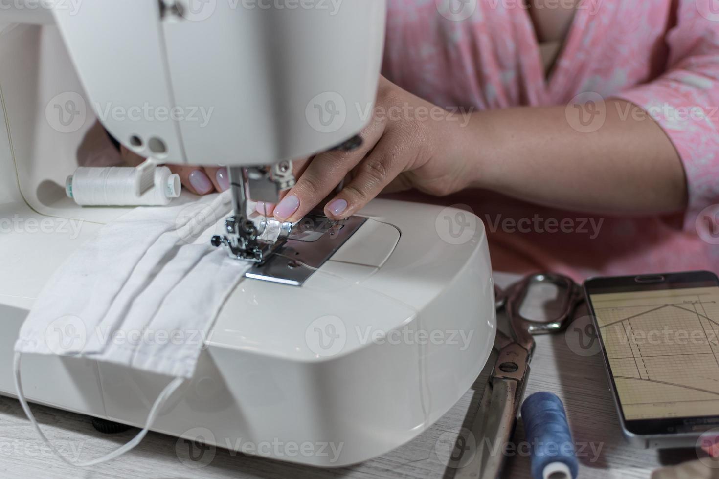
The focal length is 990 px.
(1) check: width of the white thread spool at x=121, y=186 < 0.04 m?
Solution: yes
(2) length the white thread spool at x=121, y=186 please
In meters, please.
Solution: Maybe 0.063 m.
(3) distance from camera to the white fabric at x=137, y=299 (meters)?
Solution: Close to 0.447 m.
